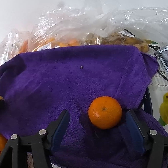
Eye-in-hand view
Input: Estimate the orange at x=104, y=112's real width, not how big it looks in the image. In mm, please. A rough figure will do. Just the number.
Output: 40
